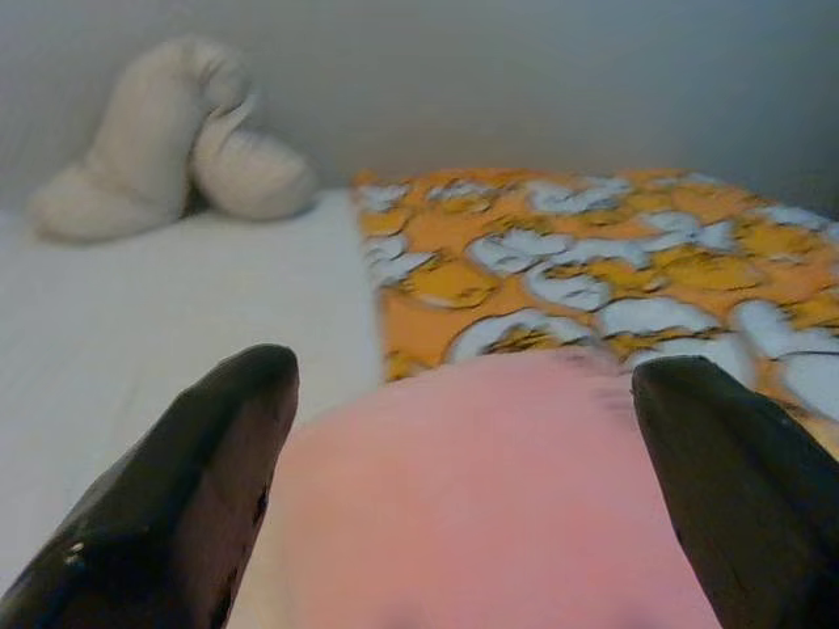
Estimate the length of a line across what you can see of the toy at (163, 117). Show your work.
True size ≈ 27.6 cm
Edges: (155, 47), (176, 219)
Size in the image = sqrt((176 - 155)^2 + (219 - 47)^2) = 173 px
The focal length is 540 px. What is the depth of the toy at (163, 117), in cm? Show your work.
Depth = focal length * true size / size in the image = 540 * 27.6 / 173 = 86.2 cm
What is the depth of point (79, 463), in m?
0.45
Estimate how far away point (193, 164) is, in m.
0.91
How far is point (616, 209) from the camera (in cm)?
95.7
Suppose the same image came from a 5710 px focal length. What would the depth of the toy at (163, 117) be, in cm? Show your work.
Depth = focal length * true size / size in the image = 5710 * 27.6 / 173 = 911.0 cm
